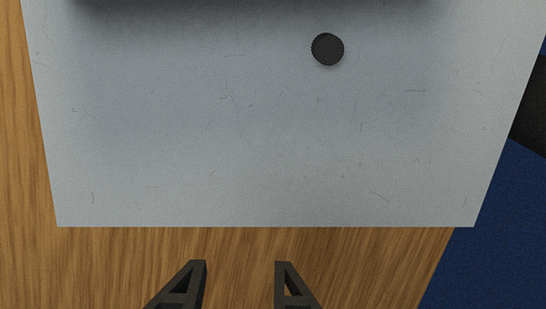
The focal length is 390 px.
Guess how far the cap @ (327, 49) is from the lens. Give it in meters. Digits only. 0.278
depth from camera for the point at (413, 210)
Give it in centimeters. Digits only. 36.8
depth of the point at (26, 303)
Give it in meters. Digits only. 0.354
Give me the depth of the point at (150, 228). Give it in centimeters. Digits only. 33.8
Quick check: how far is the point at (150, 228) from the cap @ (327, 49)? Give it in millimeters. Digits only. 211
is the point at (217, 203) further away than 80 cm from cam no
